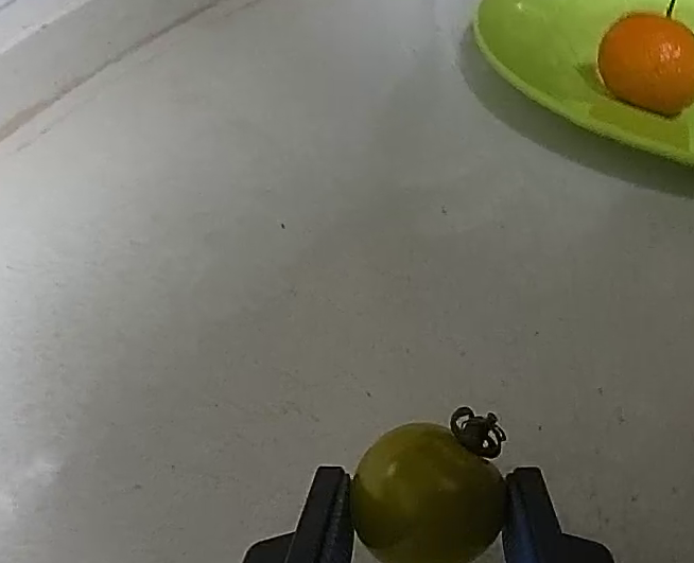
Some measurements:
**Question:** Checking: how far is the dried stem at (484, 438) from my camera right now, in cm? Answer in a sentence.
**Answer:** The dried stem at (484, 438) has a depth from the camera of 11.2 centimetres.

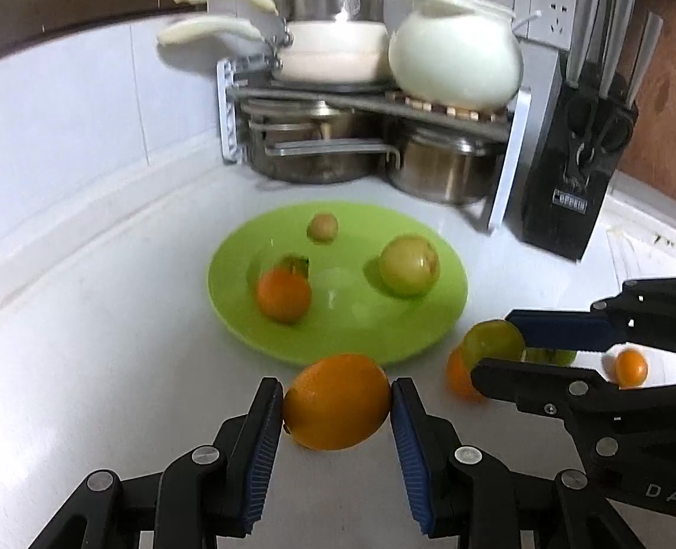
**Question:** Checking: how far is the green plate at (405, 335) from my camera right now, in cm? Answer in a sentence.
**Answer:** The green plate at (405, 335) has a depth from the camera of 25.4 centimetres.

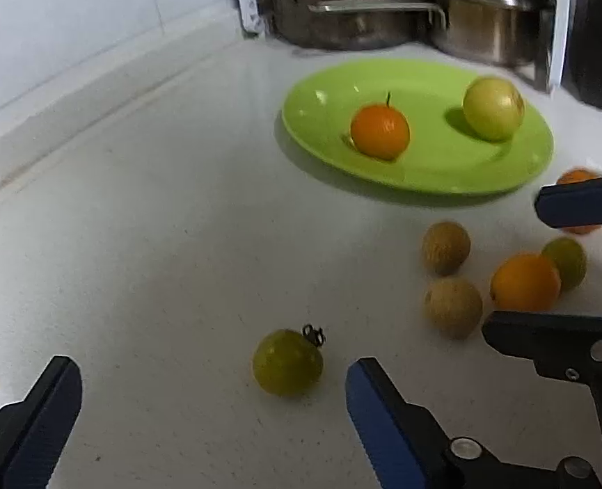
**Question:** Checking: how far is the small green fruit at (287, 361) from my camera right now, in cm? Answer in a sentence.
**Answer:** The small green fruit at (287, 361) has a depth from the camera of 16.5 centimetres.

